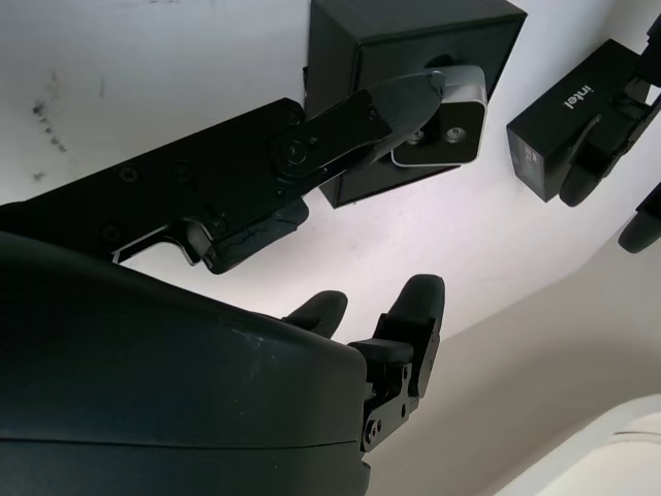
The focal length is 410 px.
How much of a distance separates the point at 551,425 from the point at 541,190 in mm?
872

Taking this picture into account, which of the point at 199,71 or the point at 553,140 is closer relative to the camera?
the point at 199,71

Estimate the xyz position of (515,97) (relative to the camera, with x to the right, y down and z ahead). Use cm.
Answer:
(12.5, -10.7, 28.5)

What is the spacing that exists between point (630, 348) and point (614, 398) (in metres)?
0.142

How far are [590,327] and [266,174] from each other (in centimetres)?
123.0

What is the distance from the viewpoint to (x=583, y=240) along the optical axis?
71.4cm

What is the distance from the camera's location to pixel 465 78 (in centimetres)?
16.7

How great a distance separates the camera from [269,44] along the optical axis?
0.167m

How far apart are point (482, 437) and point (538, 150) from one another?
2.954 ft

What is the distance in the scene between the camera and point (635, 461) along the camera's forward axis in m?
0.874

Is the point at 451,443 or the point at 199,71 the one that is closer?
the point at 199,71

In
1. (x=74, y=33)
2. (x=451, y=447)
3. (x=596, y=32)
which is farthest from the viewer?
(x=451, y=447)

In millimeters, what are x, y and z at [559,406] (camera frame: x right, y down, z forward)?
(551, 394, 1004)

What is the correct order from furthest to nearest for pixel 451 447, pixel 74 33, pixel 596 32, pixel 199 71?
pixel 451 447 > pixel 596 32 > pixel 199 71 > pixel 74 33

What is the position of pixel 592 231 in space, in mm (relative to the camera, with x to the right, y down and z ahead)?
(442, -30, 702)

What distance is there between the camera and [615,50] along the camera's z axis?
0.283 metres

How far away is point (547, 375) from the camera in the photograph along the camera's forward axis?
1.048 meters

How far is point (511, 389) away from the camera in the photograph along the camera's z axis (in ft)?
3.413

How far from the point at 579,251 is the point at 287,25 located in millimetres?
786

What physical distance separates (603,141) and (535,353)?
0.954 m

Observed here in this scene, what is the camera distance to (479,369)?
1060 millimetres

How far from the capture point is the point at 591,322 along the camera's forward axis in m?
1.082
